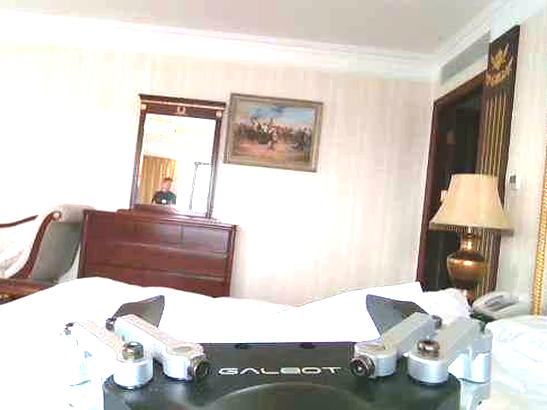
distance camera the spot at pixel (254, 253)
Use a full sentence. The range from the camera to the spot at pixel (254, 253) is 12.2 feet.
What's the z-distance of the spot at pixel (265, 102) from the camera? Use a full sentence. Judging by eye, the spot at pixel (265, 102) is 12.3 feet from the camera.
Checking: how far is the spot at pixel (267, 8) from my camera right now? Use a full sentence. In camera coordinates, the spot at pixel (267, 8) has a depth of 10.5 feet.
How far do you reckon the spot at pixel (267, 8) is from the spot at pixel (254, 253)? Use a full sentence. The distance of the spot at pixel (267, 8) from the spot at pixel (254, 253) is about 6.2 feet.
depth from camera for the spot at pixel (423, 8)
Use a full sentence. In camera coordinates, the spot at pixel (423, 8) has a depth of 10.0 feet.
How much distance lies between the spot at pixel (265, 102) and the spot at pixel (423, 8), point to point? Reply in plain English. Straight-line distance, the spot at pixel (265, 102) to the spot at pixel (423, 8): 4.5 feet.
